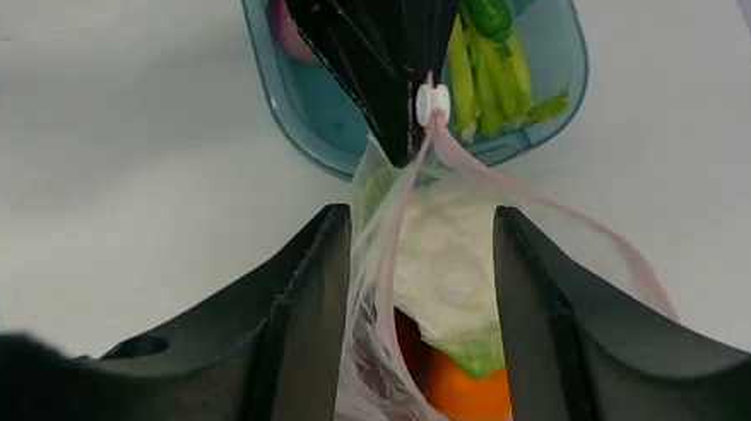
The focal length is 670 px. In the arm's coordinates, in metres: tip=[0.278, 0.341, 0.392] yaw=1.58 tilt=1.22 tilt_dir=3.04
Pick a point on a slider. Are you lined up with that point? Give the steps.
Slider: at (433, 106)
Going straight down, the gripper lands at: (284, 318)
Offset right in the image ~ 0.030 m
Offset up in the image ~ 0.063 m
Image right, in the arm's axes = (cos(yaw), sin(yaw)) = (cos(1.58), sin(1.58)) = (-0.009, 1.000)
Image up, in the arm's axes = (-sin(yaw), cos(yaw)) = (-1.000, -0.009)
Move = offset right * image right + offset up * image up = 0.030 * (-0.009, 1.000) + 0.063 * (-1.000, -0.009) = (-0.063, 0.029) m
New position = tip + move = (0.278, 0.341) + (-0.063, 0.029) = (0.215, 0.370) m
Length of the move = sqrt((-0.063)**2 + 0.029**2) = 0.069 m
Lined up (within 0.02 m)? 0.069 >= 0.02, so no
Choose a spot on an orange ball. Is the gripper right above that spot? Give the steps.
Orange ball: at (464, 397)
Going straight down, the gripper lands at: (284, 318)
Offset right in the image ~ 0.083 m
Offset up in the image ~ -0.048 m
Image right, in the arm's axes = (cos(yaw), sin(yaw)) = (cos(1.58), sin(1.58)) = (-0.009, 1.000)
Image up, in the arm's axes = (-sin(yaw), cos(yaw)) = (-1.000, -0.009)
Move = offset right * image right + offset up * image up = 0.083 * (-0.009, 1.000) + (-0.048) * (-1.000, -0.009) = (0.047, 0.083) m
New position = tip + move = (0.278, 0.341) + (0.047, 0.083) = (0.325, 0.424) m
Length of the move = sqrt(0.047**2 + 0.083**2) = 0.095 m
Lined up (within 0.02 m)? 0.095 >= 0.02, so no
